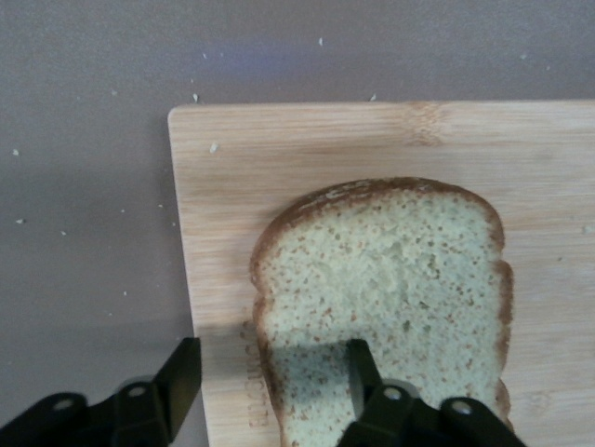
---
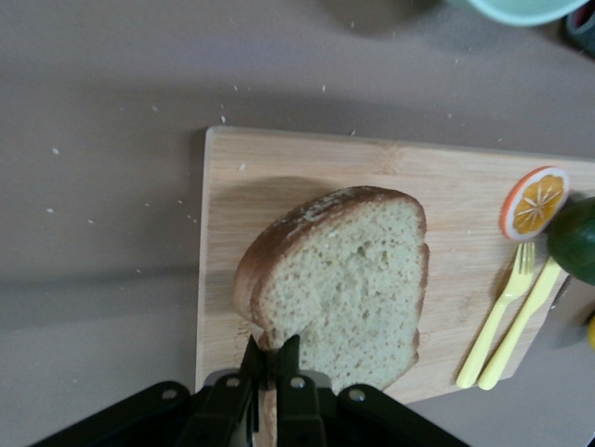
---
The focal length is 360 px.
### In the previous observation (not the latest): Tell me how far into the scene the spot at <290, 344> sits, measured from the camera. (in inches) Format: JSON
{"result_in": 5.8}

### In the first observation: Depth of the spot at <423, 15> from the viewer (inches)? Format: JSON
{"result_in": 5.6}

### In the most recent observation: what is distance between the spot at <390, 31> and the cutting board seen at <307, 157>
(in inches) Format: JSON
{"result_in": 3.1}

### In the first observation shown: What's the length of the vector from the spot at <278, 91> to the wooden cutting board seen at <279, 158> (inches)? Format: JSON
{"result_in": 1.1}

